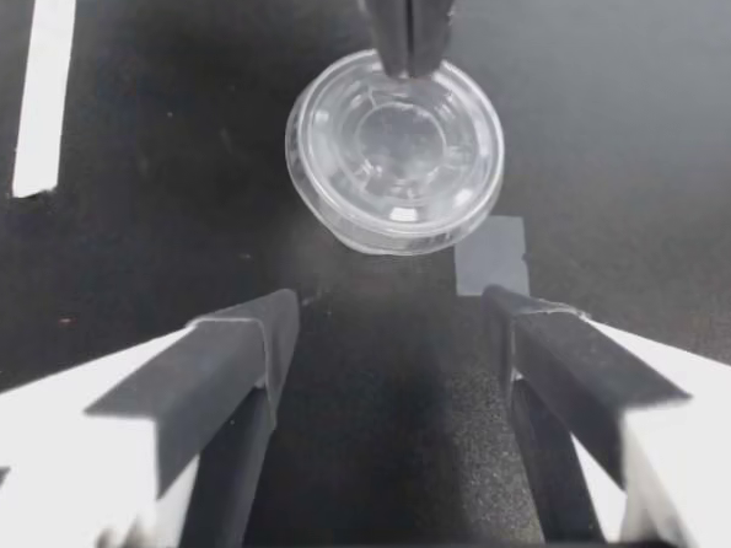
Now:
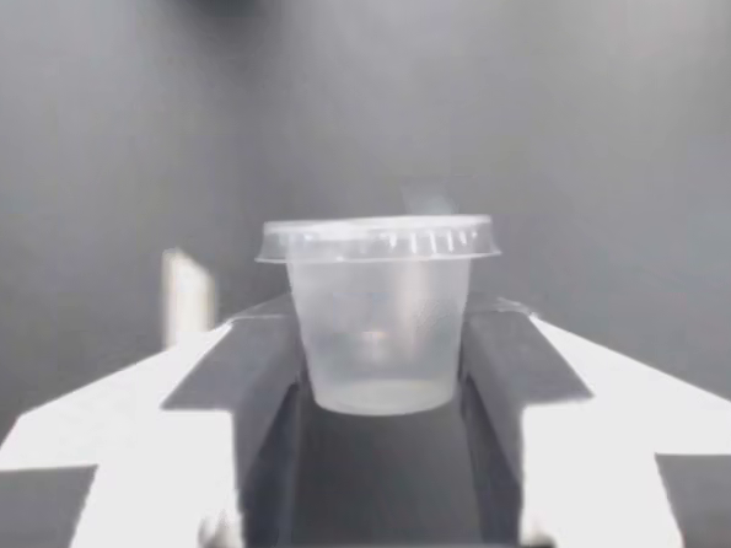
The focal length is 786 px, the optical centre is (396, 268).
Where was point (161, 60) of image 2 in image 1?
out of view
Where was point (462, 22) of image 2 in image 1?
out of view
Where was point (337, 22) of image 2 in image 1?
out of view
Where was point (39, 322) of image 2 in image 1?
out of view
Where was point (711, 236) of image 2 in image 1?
out of view
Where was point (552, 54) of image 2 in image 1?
out of view
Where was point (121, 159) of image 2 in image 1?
out of view
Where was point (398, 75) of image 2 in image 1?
out of view
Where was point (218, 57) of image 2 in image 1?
out of view
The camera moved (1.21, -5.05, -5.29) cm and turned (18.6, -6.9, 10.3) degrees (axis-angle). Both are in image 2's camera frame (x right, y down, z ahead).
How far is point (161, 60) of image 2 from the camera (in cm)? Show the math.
Same point in image 1: out of view, so can't triangulate
Depth by eye: about 36.4 cm
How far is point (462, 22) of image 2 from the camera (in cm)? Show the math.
Same point in image 1: out of view, so can't triangulate
Depth by eye: about 38.3 cm
